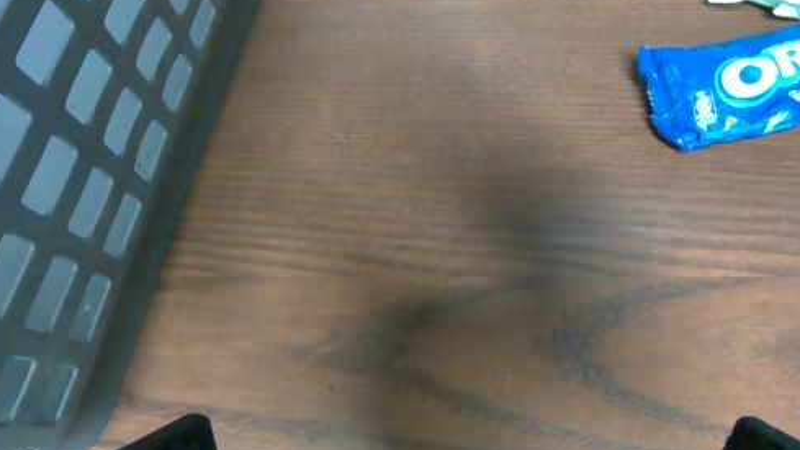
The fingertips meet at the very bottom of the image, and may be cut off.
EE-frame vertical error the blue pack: 3.1 cm up
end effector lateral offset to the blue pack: 13.5 cm to the right
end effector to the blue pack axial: 20.3 cm
